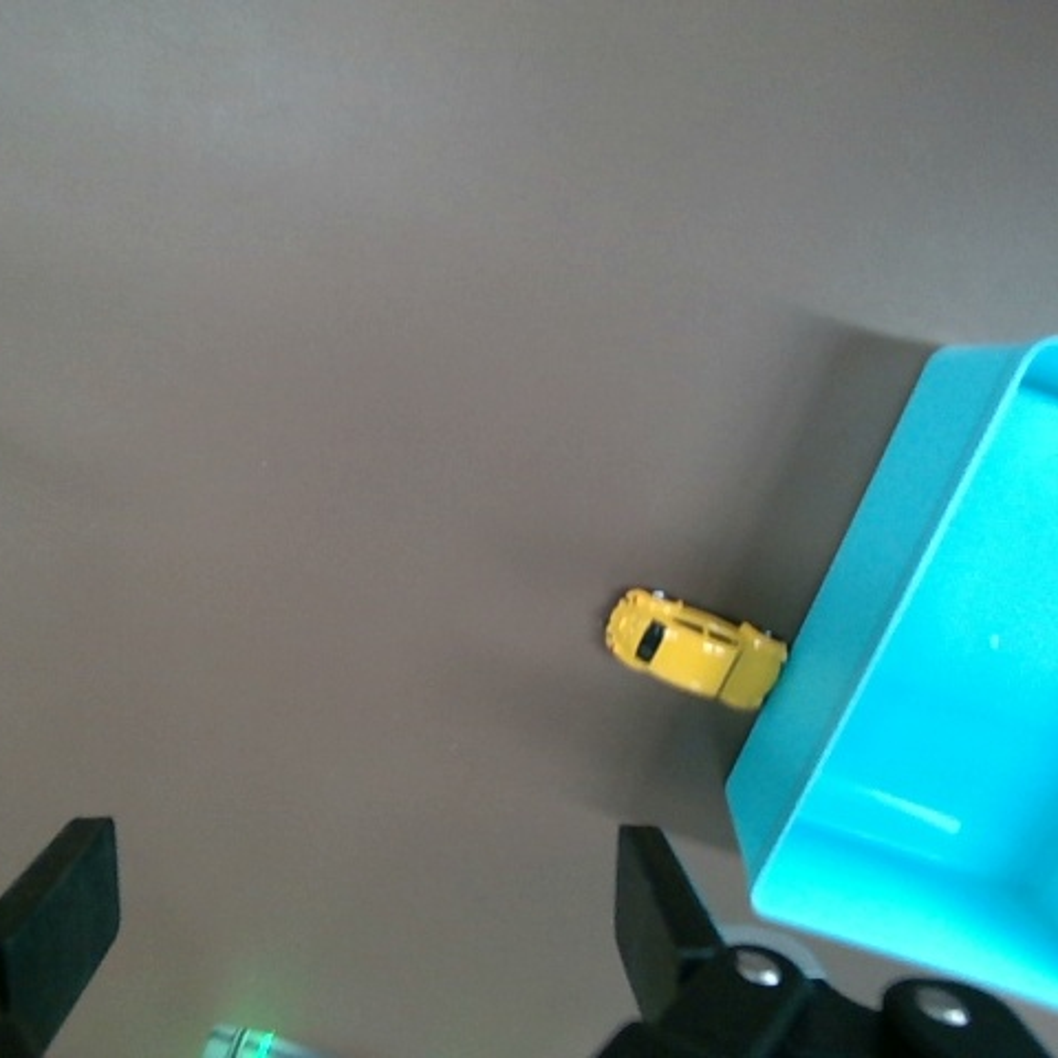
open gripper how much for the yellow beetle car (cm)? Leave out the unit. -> 4.7
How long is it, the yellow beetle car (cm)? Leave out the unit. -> 10.6
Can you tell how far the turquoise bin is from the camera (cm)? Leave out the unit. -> 54.1
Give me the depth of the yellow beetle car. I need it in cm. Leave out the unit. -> 49.4
